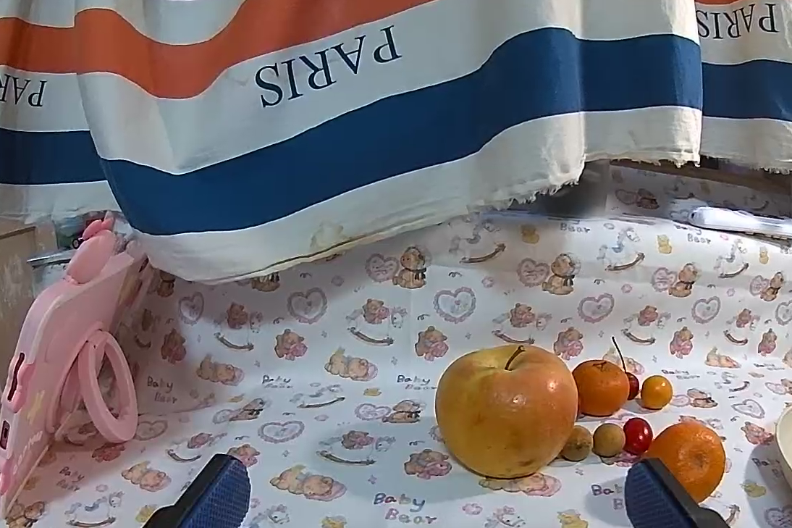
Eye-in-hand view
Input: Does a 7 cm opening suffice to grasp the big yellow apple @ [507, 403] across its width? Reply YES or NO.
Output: NO.
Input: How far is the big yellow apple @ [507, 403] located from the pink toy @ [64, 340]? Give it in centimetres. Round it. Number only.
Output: 29
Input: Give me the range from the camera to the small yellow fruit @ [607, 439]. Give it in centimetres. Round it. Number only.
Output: 28
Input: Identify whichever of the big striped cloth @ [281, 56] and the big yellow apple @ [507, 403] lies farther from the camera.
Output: big striped cloth
